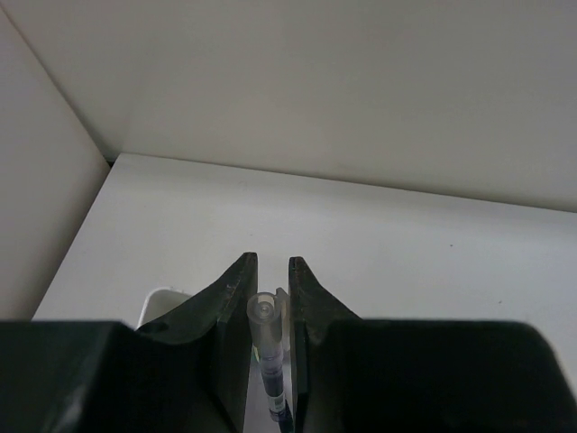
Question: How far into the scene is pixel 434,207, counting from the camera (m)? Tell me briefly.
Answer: Pixel 434,207 has a depth from the camera of 0.357 meters.

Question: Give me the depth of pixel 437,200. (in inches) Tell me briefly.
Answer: Pixel 437,200 has a depth from the camera of 14.2 inches.

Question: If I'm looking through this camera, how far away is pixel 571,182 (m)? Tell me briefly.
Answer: Along the camera's viewing axis, pixel 571,182 is 0.318 meters out.

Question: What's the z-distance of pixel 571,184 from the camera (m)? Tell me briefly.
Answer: From the lens, pixel 571,184 is about 0.319 meters away.

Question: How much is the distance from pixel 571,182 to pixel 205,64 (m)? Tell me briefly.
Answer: The 3D distance between pixel 571,182 and pixel 205,64 comes to 0.339 meters.

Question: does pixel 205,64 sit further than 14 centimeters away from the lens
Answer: yes

